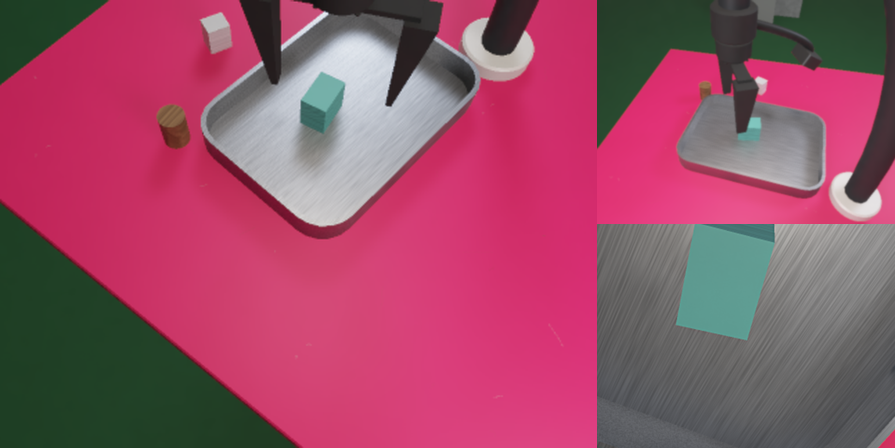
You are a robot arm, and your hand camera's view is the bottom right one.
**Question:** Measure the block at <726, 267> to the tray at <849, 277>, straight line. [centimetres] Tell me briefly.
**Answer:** Around 7.7 cm, point to point.

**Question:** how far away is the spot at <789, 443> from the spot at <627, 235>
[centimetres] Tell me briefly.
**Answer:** Around 16.6 cm, point to point.

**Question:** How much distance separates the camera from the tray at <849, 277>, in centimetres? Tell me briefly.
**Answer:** Roughly 21.4 cm.

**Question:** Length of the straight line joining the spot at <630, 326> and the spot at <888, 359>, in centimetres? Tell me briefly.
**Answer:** 14.9 cm or so.

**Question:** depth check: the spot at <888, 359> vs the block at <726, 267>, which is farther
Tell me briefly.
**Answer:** That would be the spot at <888, 359>.

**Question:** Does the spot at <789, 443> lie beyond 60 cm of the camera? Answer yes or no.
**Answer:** No.

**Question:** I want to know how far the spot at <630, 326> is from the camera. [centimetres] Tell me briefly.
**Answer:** Estimated at 23.8 cm.

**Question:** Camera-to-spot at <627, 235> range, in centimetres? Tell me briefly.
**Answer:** It's 20.8 cm away.

